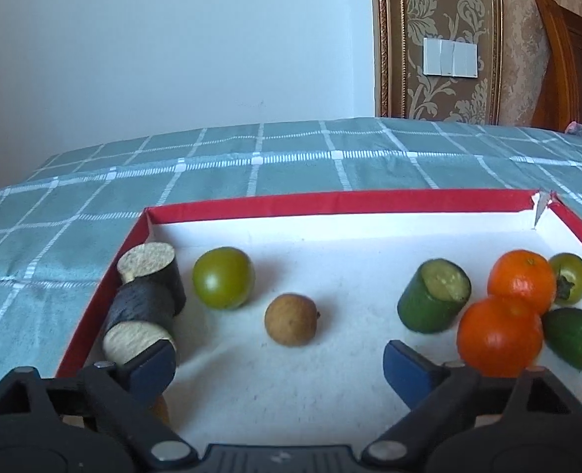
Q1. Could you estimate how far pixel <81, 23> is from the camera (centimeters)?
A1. 55.3

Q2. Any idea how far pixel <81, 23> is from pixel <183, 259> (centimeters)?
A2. 63.5

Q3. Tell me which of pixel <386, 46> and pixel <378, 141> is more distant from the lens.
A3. pixel <386, 46>

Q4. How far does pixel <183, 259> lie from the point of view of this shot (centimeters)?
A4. 24.1

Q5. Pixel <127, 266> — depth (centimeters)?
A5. 18.3

